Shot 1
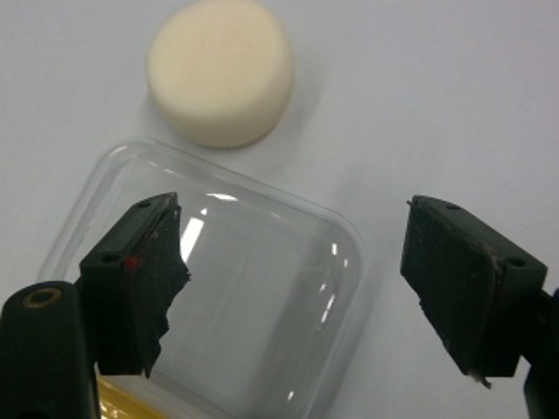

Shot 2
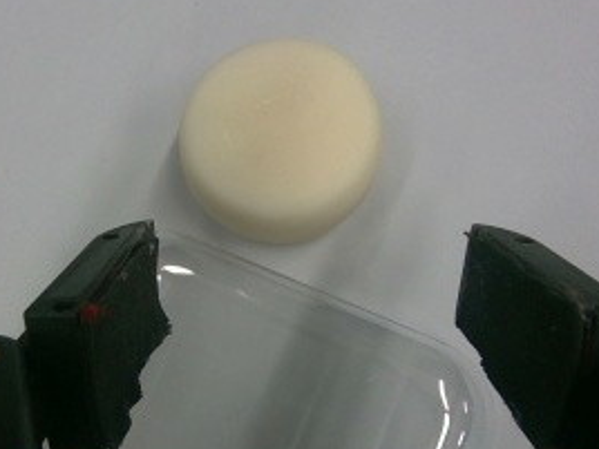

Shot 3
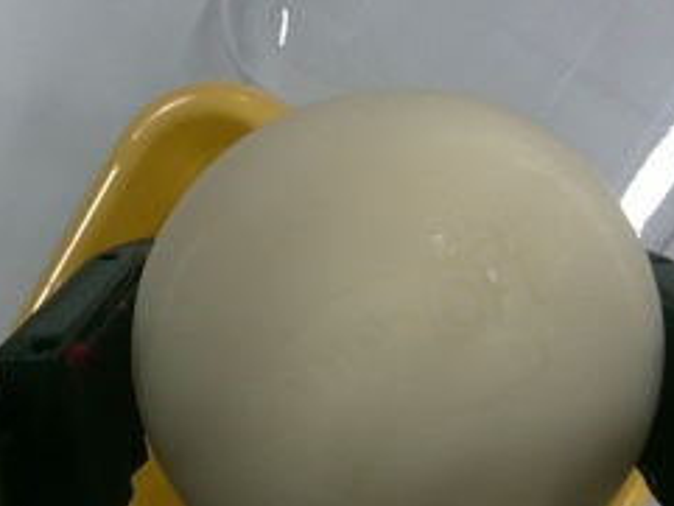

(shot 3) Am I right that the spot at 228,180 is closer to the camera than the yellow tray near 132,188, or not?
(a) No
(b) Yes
b
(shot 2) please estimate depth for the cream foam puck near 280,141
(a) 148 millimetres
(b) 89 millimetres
a
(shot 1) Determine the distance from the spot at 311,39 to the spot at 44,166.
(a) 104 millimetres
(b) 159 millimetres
b
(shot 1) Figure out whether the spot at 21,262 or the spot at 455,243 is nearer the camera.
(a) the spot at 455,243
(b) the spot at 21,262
a
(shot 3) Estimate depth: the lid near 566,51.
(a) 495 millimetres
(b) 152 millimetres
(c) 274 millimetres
b
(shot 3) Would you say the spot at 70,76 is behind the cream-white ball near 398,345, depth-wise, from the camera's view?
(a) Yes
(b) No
a
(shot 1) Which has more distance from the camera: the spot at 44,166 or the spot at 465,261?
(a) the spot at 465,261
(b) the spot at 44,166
b
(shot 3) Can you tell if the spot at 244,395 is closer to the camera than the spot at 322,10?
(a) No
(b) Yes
b
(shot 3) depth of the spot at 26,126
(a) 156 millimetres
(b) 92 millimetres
a
